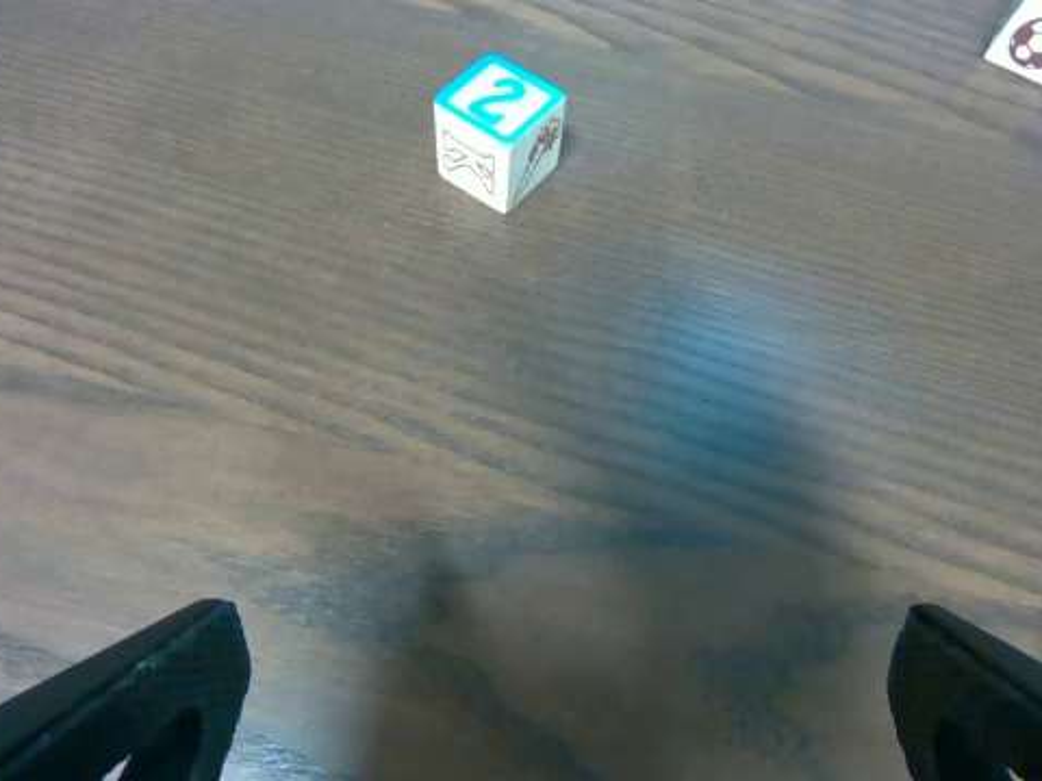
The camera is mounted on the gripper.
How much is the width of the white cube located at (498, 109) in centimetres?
~4.3 centimeters
